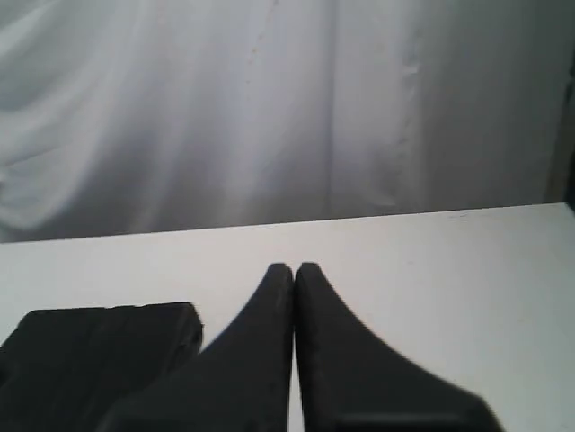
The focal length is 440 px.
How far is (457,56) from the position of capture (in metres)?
0.733

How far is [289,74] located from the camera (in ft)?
2.541

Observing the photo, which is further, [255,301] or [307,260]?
[307,260]

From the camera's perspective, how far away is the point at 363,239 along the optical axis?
2.119 feet

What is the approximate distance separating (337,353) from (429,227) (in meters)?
0.614

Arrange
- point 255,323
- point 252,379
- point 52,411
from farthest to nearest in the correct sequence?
point 52,411 > point 255,323 > point 252,379

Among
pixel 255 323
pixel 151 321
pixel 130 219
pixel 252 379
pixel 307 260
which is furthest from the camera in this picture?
pixel 130 219

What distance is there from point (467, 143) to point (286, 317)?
80.1cm

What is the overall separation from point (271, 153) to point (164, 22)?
293 mm

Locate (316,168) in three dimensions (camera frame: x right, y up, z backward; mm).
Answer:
(58, 56, -847)

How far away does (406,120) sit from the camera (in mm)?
782

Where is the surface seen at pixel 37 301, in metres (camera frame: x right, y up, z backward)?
(-0.345, -0.143, -0.620)

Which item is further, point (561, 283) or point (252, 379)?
point (561, 283)

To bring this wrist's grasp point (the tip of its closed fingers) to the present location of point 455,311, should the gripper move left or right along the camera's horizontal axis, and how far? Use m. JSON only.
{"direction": "right", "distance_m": 0.194}

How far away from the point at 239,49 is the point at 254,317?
0.744m

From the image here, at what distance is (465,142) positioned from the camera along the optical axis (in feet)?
2.651

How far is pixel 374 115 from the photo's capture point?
783mm

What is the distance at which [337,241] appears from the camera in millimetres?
649

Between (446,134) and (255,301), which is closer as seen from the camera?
(255,301)

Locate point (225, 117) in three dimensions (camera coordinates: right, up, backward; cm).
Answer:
(-11.4, 15.2, -83.9)

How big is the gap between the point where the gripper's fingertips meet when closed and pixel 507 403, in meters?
0.391

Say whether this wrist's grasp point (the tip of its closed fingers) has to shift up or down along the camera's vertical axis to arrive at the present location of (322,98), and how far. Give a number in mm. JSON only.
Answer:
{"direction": "up", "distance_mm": 209}

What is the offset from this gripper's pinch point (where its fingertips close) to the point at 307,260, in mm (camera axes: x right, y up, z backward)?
(28, -55, -503)

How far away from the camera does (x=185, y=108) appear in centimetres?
84.3

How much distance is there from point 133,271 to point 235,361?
2.051 feet

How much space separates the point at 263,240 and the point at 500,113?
0.478 metres

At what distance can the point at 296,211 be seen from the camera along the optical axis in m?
0.892
